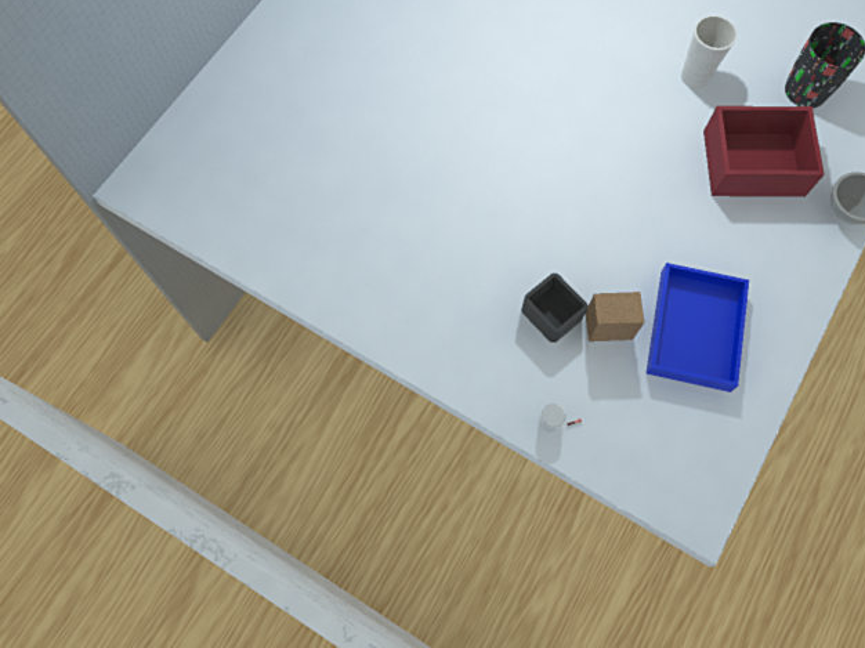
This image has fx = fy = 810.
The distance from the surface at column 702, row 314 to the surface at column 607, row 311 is 0.174 meters.
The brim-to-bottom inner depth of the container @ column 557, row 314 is 0.041 meters.
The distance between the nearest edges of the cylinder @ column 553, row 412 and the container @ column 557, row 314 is 0.101 meters.
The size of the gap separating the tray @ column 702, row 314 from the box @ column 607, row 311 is 0.026 meters.
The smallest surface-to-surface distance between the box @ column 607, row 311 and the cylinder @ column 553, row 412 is 0.117 meters.
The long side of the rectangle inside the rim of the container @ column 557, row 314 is 0.062 meters.
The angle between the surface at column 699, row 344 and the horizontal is 0 degrees.
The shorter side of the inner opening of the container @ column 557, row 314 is 0.054 meters.
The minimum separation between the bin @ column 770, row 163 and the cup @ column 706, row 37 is 0.076 meters.
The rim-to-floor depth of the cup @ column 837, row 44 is 0.111 meters.
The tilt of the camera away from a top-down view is 20 degrees.
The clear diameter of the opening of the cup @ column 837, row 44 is 0.084 meters.
